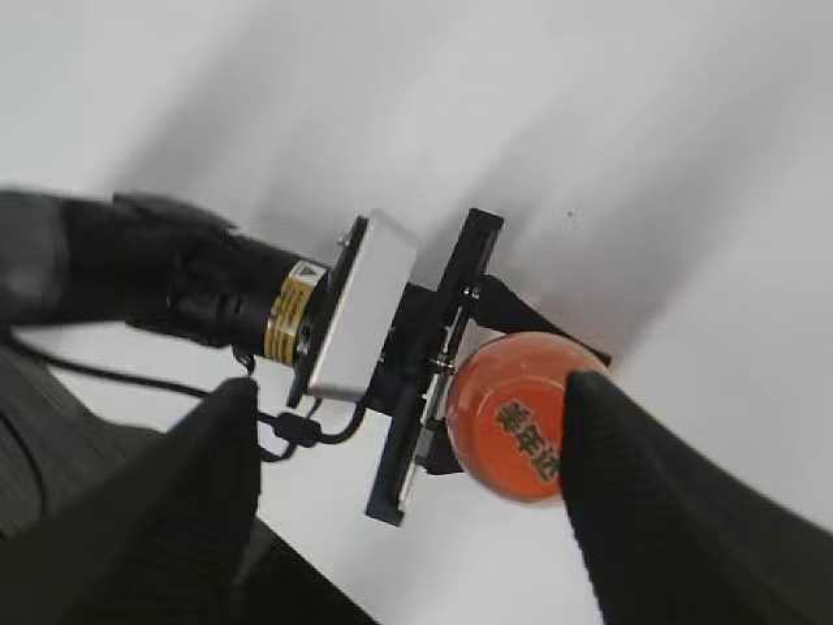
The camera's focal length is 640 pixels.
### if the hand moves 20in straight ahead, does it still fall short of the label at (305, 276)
No

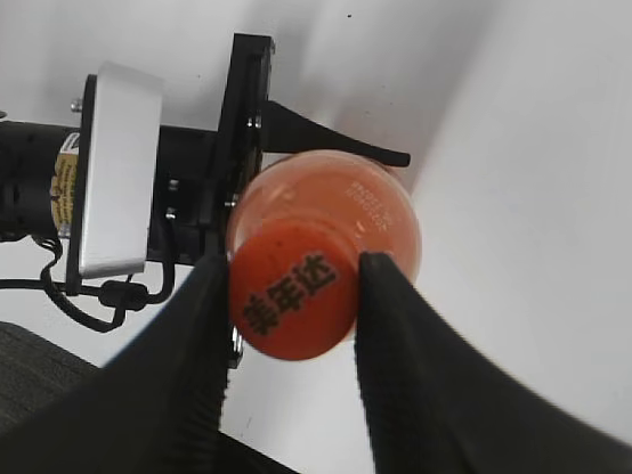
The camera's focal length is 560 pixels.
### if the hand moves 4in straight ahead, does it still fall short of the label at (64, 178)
Yes

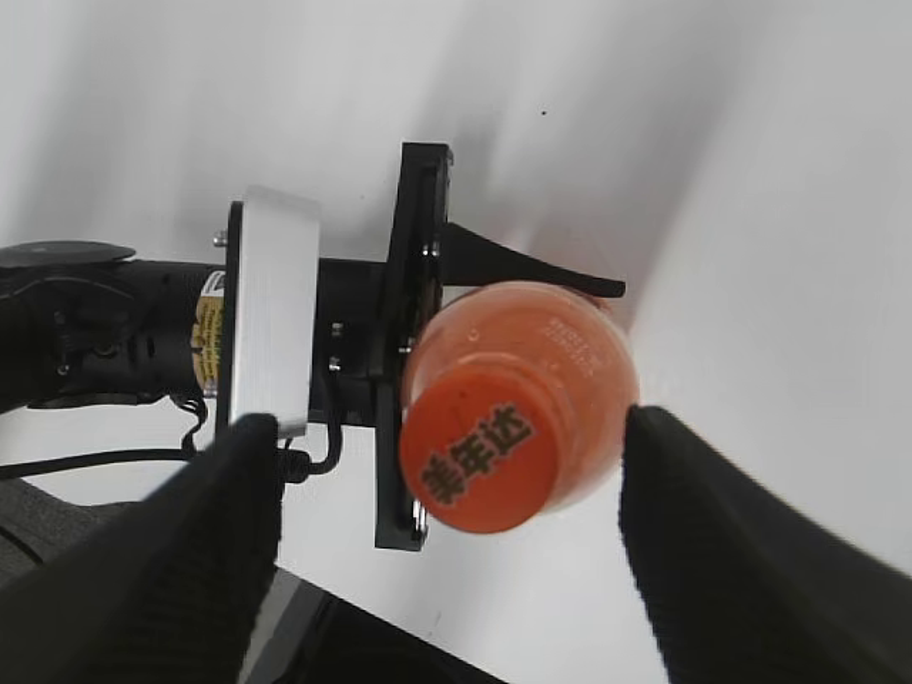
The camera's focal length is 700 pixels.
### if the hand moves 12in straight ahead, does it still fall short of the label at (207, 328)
No

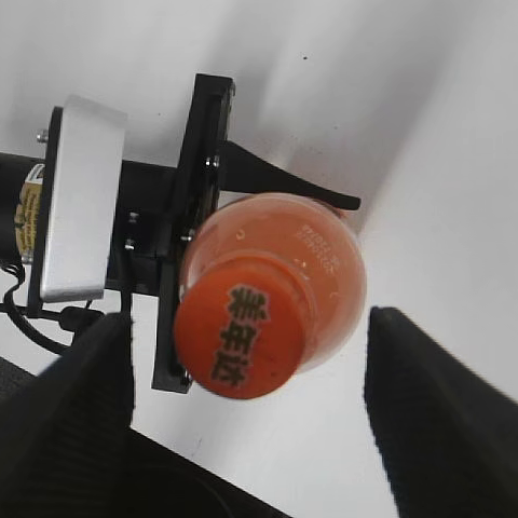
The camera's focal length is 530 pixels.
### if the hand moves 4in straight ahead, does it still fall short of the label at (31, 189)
Yes

